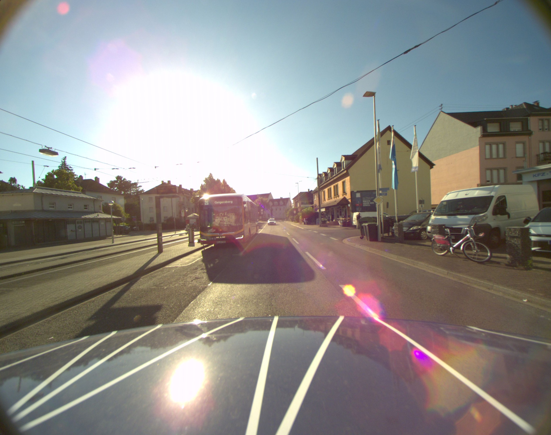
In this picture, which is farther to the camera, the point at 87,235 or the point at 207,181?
the point at 207,181

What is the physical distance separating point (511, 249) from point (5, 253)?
1096 inches

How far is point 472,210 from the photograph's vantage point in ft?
28.2

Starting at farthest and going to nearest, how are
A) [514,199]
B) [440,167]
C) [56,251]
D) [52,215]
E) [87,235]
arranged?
1. [440,167]
2. [87,235]
3. [52,215]
4. [56,251]
5. [514,199]

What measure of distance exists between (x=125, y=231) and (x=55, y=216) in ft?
44.7

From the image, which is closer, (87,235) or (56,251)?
(56,251)

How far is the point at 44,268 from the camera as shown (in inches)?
310

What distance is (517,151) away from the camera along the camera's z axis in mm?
26501

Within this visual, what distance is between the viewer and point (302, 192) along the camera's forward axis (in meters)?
78.2

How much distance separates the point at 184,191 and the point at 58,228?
44.0 metres

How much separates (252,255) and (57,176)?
56087 mm

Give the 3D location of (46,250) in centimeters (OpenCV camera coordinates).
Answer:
(-1811, 240, 1523)

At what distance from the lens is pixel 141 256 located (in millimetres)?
10416

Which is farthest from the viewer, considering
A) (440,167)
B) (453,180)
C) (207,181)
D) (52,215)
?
(207,181)

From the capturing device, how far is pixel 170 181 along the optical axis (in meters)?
59.7

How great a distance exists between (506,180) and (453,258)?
109ft

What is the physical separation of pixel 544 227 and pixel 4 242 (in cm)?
3314

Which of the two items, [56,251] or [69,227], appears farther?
[69,227]

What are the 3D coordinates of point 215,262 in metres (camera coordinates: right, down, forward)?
(-2.49, 1.76, 7.93)

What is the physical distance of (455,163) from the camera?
29.6m

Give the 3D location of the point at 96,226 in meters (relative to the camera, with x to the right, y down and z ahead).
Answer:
(-23.59, 0.96, 25.31)

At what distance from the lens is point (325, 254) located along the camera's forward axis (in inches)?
339

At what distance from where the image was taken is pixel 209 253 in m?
10.0
